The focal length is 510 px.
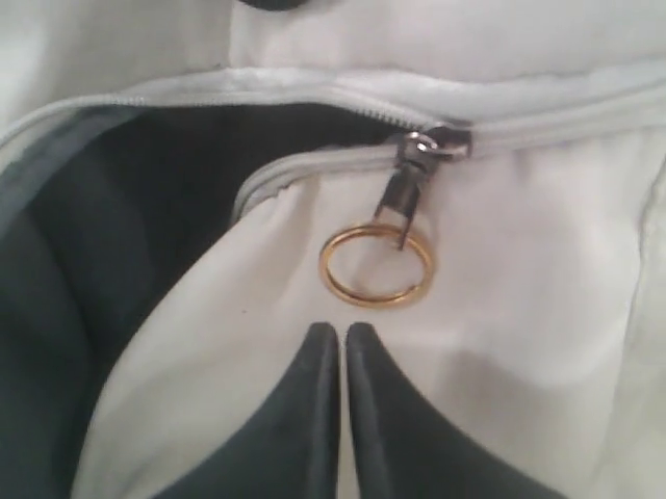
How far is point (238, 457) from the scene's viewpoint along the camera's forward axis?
6.9 cm

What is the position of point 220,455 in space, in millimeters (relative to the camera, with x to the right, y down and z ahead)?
(-15, 31, 70)

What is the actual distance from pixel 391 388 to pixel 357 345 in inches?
0.68

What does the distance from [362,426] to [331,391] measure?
1.4 centimetres

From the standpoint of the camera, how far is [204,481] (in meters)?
0.063

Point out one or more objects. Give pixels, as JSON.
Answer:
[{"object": "gold ring", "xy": [374, 266]}, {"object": "zipper slider", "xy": [421, 146]}]

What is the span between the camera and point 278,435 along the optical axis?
0.074 meters

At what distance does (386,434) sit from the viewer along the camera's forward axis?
0.242 ft

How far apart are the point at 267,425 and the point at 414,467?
0.93 inches

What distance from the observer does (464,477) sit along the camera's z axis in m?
0.062

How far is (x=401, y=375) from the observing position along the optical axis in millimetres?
92

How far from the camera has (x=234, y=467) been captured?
6.6 cm

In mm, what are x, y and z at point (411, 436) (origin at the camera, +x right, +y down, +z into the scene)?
(11, 29, 73)

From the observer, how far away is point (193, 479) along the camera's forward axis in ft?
0.209

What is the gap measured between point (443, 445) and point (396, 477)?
1.1cm
